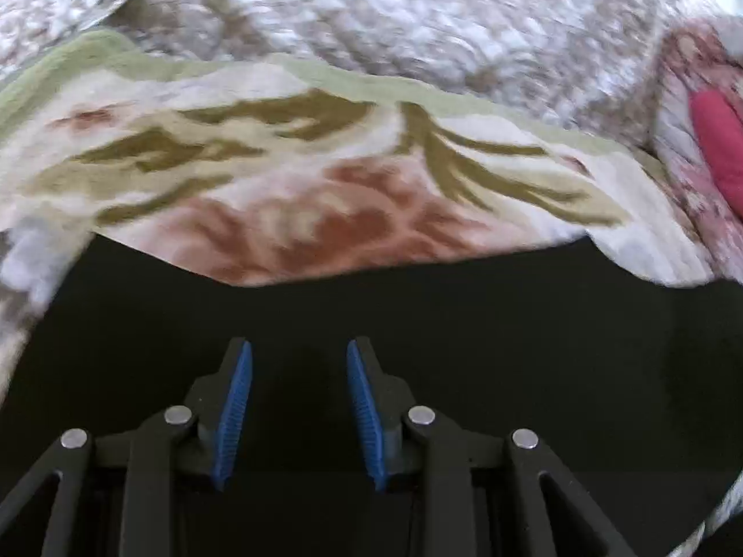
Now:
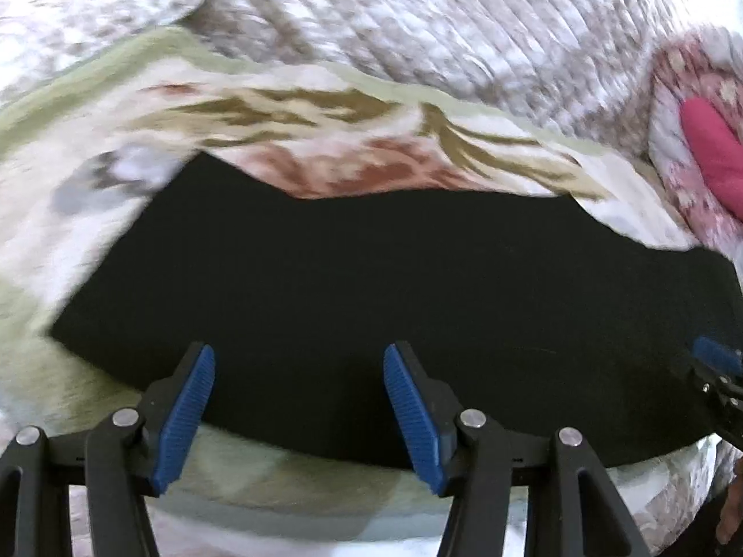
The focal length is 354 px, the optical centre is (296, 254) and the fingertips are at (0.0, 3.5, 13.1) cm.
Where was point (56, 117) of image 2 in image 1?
out of view
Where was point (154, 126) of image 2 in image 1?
[53, 189]
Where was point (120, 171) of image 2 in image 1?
[7, 273]
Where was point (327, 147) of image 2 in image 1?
[277, 184]
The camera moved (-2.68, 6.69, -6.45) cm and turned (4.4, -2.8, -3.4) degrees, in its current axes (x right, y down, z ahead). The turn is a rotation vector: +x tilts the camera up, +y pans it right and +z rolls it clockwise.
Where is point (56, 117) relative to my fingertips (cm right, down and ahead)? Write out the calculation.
In image 1: out of view, so can't triangulate
Depth by eye ~ 22.9 cm
Right of the camera ~ -20.1 cm
Down from the camera ~ -11.5 cm
Offset = (right, down, depth) - fingertips = (-20.1, -11.5, 22.9) - (0.0, 3.5, 13.1) = (-20.1, -15.0, 9.8) cm
Between the fingers? no
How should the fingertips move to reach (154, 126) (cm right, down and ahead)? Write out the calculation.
In image 1: (53, 189)
Lens distortion: significant, but it mostly cancels in the depth
Without the rotation = (53, 189) rotated by (-4.4, 2.8, 3.4) degrees = (84, 205)
Parallax in y = 205 - 126 = 79 px
Pixels from centre = 205 - 254 = -49 px
Depth = (focal length * move down - pixels from centre * move ahead) / parallax = (354 * 6.69 - (-49) * (-6.45)) / 79 = (2368.26 - 316.05) / 79 = 2052.21 / 79 = 26.0 cm
Right of the camera ~ -11.6 cm
Down from the camera ~ -10.5 cm
Offset = (right, down, depth) - fingertips = (-11.6, -10.5, 26.0) - (0.0, 3.5, 13.1) = (-11.6, -14.0, 12.9) cm
Between the fingers? no
